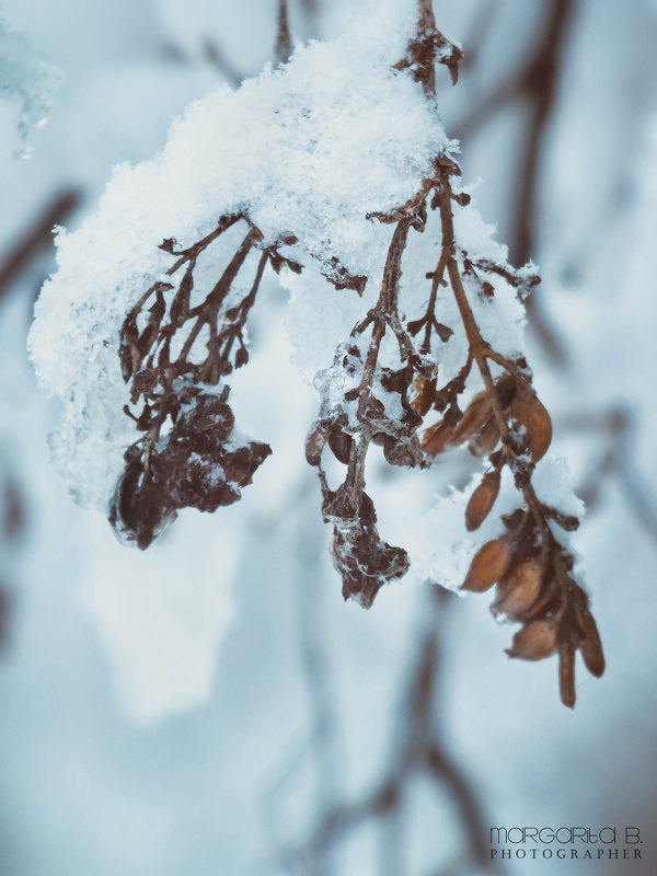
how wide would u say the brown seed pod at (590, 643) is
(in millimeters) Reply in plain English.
The span of the brown seed pod at (590, 643) from edge to edge is 4 mm.
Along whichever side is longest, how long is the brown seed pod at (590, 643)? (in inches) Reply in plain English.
From one end to the other, the brown seed pod at (590, 643) is roughly 0.5 in.
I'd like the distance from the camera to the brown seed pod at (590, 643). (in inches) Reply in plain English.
In camera coordinates, the brown seed pod at (590, 643) has a depth of 5.6 in.
